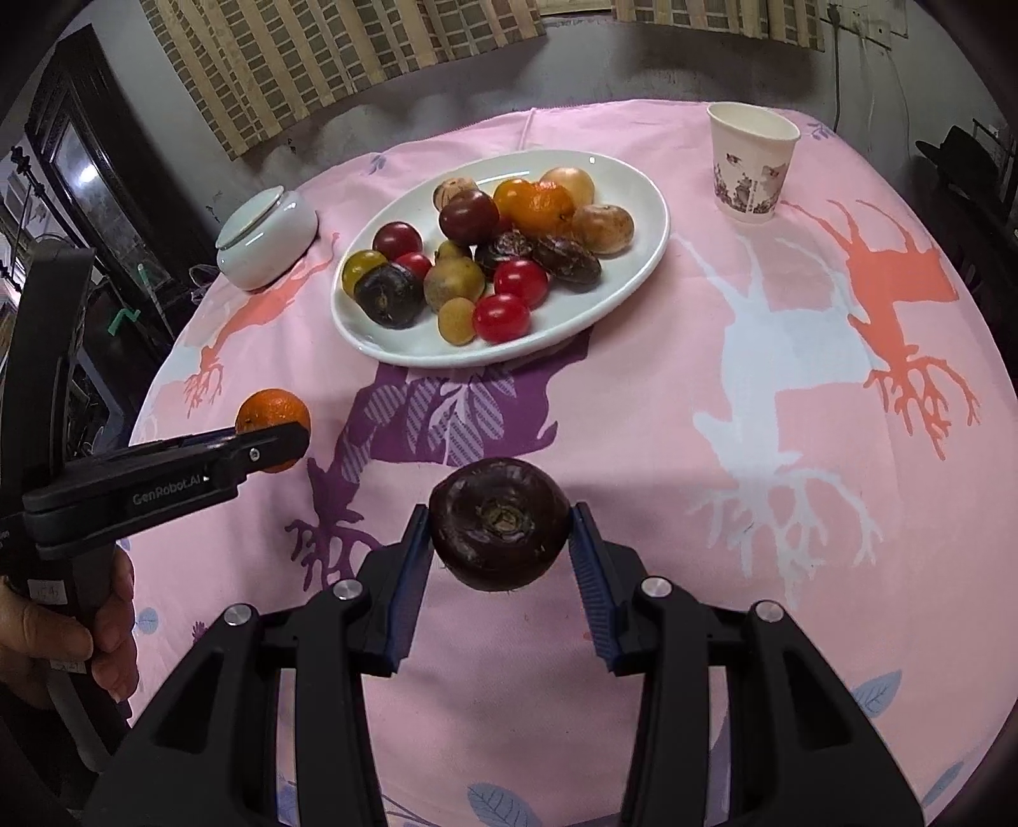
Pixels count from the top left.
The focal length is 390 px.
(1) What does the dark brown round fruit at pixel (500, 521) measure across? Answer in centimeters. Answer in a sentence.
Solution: To fit around the dark brown round fruit at pixel (500, 521), the fingers should spread 4.1 centimeters.
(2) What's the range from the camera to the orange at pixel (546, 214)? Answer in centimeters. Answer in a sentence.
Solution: In camera coordinates, the orange at pixel (546, 214) has a depth of 23.7 centimeters.
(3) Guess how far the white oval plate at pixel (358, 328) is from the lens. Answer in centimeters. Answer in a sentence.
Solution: Seen from the camera, the white oval plate at pixel (358, 328) lies at a depth of 25.3 centimeters.
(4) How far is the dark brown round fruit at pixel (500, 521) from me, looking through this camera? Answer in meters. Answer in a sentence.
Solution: From where the picture was taken, the dark brown round fruit at pixel (500, 521) is about 0.108 meters away.
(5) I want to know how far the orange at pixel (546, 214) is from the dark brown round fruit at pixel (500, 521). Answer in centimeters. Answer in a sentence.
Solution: Taking depth into account, the orange at pixel (546, 214) and the dark brown round fruit at pixel (500, 521) are 21.1 centimeters apart.
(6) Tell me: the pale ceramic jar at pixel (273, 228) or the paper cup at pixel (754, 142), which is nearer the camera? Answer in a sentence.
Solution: Looking at the pale ceramic jar at pixel (273, 228) and the paper cup at pixel (754, 142), what sits nearer the lens is the paper cup.
